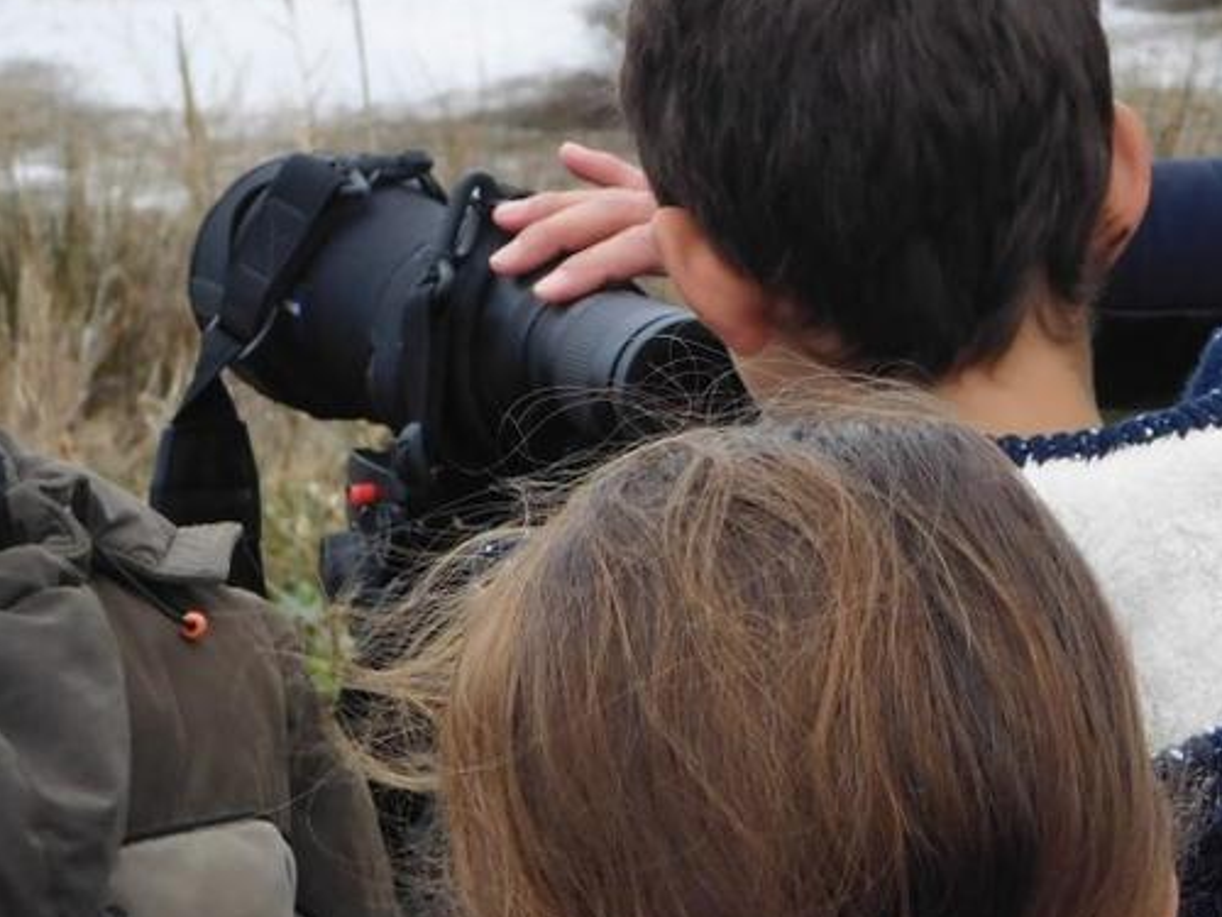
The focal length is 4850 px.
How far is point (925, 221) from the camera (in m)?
1.770
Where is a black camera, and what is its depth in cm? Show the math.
Pixel: (411, 360)
Edges: (206, 336), (741, 394)
Size in pixels = √((741 - 206)² + (394 - 336)²) = 538 px
Actual size ≈ 22.8 cm
Depth = focal length · actual size / size in pixels = 4850 · 22.8 / 538 = 205.5 cm
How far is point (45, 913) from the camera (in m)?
1.683
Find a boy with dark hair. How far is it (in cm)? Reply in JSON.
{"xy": [1203, 517], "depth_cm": 168.0}
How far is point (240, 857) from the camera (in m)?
1.800
